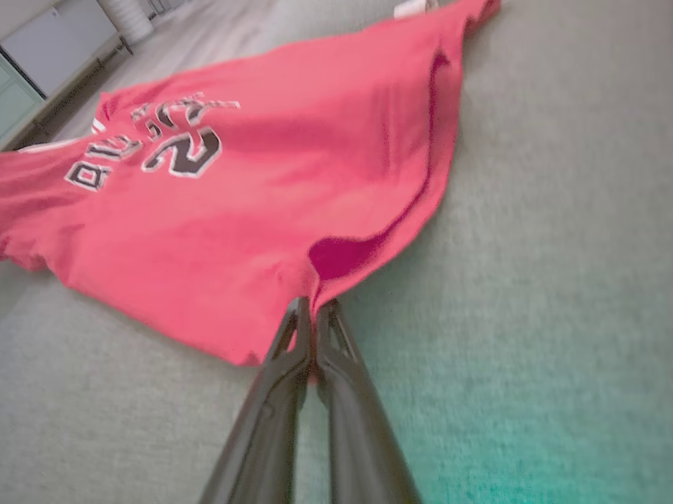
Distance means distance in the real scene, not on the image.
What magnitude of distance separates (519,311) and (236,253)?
0.113 meters

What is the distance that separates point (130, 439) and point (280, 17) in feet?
1.853

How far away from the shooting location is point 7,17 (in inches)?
78.28

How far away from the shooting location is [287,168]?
0.180 metres

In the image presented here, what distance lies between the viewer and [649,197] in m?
0.120

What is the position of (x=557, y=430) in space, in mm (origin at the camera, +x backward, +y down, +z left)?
(-90, 47, -58)

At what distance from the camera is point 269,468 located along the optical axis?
2.16 inches

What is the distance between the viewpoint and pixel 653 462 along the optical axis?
0.264ft

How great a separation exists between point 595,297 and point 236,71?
0.308 m

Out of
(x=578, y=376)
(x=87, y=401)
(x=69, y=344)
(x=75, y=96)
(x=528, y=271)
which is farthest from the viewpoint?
(x=75, y=96)

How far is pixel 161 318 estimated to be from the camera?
147 millimetres

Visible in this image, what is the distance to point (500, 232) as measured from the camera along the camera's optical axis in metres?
0.128

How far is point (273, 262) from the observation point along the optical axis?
0.143 m

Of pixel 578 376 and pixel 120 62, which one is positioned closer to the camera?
pixel 578 376

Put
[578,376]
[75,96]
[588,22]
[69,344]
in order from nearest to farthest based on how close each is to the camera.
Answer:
[578,376] < [69,344] < [588,22] < [75,96]

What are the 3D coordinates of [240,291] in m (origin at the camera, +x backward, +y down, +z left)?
(-0.140, 0.016, 0.040)

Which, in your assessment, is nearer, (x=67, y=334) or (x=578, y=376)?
(x=578, y=376)

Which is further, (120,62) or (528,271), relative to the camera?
(120,62)

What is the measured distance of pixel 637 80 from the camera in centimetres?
15.5

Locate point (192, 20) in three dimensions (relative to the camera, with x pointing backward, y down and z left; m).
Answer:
(-2.538, -1.694, 1.053)

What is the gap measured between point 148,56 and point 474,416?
294.7 centimetres

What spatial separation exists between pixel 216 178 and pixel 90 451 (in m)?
0.147

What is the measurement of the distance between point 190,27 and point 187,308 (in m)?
2.944
